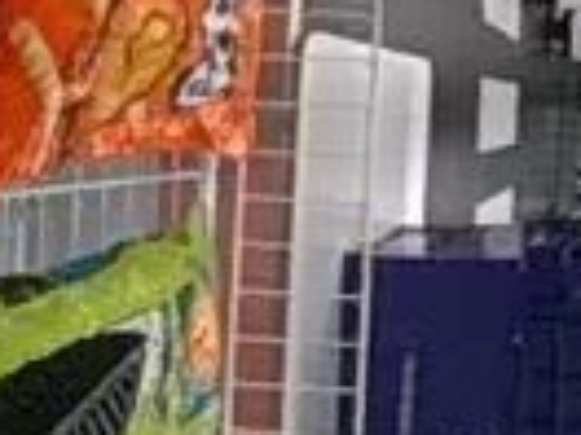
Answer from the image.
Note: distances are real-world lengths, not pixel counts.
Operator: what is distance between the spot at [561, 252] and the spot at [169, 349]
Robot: approximately 76.3 centimetres
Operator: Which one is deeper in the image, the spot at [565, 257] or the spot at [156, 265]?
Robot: the spot at [565, 257]
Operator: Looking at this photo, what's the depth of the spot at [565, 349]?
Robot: approximately 110.8 centimetres
